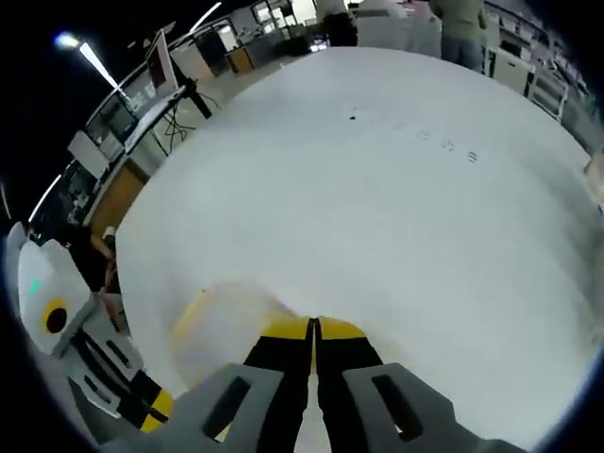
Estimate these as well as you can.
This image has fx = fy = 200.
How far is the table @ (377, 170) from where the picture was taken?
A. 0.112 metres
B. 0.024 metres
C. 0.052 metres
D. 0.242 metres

D. 0.242 metres

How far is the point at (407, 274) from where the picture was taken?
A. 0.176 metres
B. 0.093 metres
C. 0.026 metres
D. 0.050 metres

A. 0.176 metres

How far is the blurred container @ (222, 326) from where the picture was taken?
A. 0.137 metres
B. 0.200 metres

B. 0.200 metres

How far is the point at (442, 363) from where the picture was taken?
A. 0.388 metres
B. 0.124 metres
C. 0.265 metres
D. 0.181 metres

B. 0.124 metres

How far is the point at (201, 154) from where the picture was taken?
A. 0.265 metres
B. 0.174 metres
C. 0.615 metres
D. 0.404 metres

D. 0.404 metres

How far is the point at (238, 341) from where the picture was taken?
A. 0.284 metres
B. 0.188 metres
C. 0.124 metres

B. 0.188 metres

